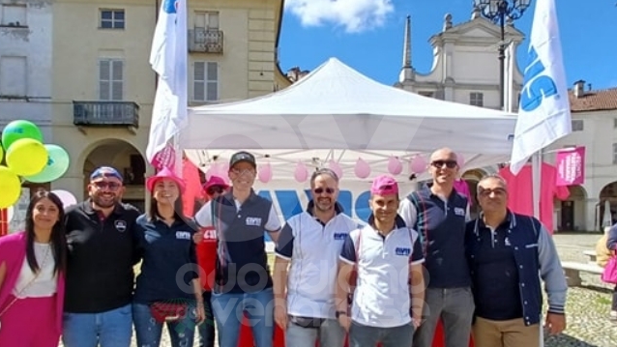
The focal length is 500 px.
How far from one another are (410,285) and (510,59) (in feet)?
14.9

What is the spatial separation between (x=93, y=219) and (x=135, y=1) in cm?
2060

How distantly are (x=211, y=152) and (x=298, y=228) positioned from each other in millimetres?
4675

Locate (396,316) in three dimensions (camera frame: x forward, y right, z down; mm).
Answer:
(3013, 536, 890)

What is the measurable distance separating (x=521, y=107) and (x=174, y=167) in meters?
3.06

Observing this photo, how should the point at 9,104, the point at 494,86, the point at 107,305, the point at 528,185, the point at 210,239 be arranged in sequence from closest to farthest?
the point at 107,305
the point at 210,239
the point at 528,185
the point at 9,104
the point at 494,86

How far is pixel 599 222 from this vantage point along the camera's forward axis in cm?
4351

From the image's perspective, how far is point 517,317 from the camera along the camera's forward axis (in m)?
3.22

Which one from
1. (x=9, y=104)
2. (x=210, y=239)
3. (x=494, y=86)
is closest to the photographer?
(x=210, y=239)

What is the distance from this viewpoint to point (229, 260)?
3399mm

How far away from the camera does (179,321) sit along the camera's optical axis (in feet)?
10.7

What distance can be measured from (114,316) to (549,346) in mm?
5242

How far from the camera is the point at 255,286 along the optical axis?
349 cm

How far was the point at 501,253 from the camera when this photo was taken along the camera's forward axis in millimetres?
3271

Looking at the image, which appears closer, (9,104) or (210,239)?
(210,239)

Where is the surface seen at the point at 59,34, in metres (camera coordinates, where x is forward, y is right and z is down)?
(20.83, -10.37, -5.71)

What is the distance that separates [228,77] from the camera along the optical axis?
21.6 m

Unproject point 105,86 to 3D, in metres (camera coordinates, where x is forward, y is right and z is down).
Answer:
(20.84, -8.50, -3.57)

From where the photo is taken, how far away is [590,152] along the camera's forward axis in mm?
43495

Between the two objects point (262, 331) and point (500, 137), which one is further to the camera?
point (500, 137)

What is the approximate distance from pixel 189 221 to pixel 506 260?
2.17m

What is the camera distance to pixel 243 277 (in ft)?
11.3

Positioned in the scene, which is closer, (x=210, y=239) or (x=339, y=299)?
(x=339, y=299)
